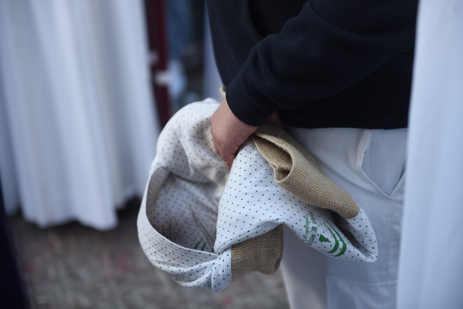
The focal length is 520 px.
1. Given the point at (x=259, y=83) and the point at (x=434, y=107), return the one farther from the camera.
The point at (x=259, y=83) is deeper.
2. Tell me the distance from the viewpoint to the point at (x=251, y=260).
Around 73.7 centimetres.
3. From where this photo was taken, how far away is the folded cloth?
72.3 centimetres.
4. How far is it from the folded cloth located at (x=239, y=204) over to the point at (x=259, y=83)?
Approximately 17.4 centimetres.
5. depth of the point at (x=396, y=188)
Looks like 79.3 centimetres.
